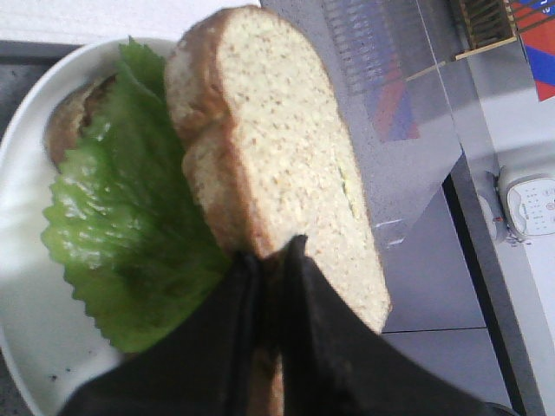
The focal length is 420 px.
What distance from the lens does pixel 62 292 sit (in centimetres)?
14.0

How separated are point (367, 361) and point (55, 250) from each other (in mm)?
97

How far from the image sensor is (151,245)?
13.4 centimetres

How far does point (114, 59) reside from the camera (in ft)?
0.541

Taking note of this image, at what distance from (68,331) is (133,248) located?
0.037m

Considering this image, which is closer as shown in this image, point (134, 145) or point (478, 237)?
point (134, 145)

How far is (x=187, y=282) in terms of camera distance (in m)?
0.131

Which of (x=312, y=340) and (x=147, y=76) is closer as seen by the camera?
(x=312, y=340)

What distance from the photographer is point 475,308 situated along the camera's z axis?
983mm

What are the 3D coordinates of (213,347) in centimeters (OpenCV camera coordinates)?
(-1.0, 2.6, 6.9)

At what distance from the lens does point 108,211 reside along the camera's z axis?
0.132 metres

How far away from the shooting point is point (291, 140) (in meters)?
0.129

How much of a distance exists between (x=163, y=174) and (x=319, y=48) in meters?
0.289

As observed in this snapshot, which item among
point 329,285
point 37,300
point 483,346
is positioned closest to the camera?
point 329,285

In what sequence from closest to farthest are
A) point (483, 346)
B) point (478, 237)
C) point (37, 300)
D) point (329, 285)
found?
1. point (329, 285)
2. point (37, 300)
3. point (478, 237)
4. point (483, 346)

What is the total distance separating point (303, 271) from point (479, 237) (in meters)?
0.927

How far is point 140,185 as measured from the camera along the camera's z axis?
0.134 meters

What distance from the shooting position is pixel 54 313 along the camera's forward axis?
0.447 ft

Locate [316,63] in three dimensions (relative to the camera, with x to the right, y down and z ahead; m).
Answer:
(0.014, -0.045, 0.155)

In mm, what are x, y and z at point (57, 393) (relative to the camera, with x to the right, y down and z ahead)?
(-67, 62, 130)

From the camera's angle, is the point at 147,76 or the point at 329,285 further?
the point at 147,76

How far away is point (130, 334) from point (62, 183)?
1.95 inches

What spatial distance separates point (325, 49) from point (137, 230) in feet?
1.018
